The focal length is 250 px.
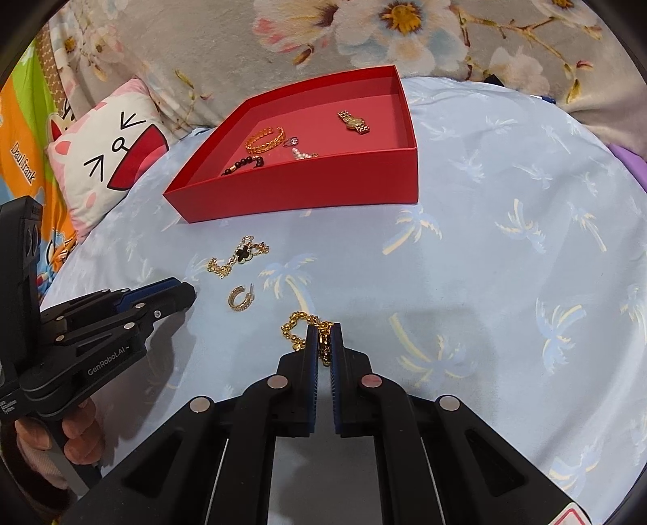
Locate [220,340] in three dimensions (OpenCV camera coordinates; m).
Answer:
(-0.068, 0.045, 0.147)

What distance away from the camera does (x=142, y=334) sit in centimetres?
10.8

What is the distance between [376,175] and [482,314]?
4.43 inches

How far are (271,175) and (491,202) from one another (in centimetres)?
17.3

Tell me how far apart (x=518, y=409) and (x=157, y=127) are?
0.764 metres

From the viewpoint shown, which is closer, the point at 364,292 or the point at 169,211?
the point at 364,292

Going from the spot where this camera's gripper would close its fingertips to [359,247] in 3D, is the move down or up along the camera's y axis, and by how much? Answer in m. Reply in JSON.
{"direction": "up", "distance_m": 0.052}

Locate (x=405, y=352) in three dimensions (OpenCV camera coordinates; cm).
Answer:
(4.0, 4.1, 11.7)

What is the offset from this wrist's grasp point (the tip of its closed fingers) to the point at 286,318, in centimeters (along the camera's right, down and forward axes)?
(-2.4, -0.9, 1.8)

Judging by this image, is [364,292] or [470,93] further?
[470,93]

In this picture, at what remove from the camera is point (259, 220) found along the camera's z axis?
21.3 cm

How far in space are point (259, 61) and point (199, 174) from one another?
0.317m

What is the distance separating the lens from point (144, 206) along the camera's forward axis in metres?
0.349

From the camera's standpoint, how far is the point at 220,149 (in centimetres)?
29.1

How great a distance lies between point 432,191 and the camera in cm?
18.4

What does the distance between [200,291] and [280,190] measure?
0.333ft

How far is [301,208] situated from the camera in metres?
0.205

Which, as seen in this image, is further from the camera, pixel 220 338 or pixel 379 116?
pixel 379 116

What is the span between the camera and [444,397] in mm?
68

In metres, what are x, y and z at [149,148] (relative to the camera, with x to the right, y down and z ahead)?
(-0.424, -0.298, 0.441)

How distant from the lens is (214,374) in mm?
133

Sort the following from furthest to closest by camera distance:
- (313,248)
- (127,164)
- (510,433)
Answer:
(127,164), (313,248), (510,433)

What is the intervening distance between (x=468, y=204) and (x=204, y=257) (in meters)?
0.224

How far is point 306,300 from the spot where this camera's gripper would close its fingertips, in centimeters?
3.1

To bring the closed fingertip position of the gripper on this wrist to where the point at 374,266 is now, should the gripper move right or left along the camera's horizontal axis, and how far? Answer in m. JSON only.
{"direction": "right", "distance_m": 0.030}

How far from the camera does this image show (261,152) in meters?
0.289

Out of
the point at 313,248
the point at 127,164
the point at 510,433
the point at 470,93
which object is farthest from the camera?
the point at 127,164
